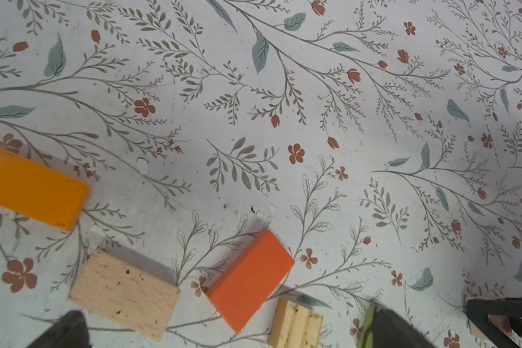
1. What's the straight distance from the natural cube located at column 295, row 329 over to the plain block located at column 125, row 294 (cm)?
~11.4 centimetres
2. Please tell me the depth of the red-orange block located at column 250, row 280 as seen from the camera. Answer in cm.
The depth is 20.5 centimetres.
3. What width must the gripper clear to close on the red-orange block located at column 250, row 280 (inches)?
1.3 inches, roughly.
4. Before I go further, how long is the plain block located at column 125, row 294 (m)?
Roughly 0.058 metres.
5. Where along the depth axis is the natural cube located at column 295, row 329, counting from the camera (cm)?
I'd say 20.5 centimetres.
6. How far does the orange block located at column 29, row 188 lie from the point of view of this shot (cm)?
18.1 centimetres, roughly.
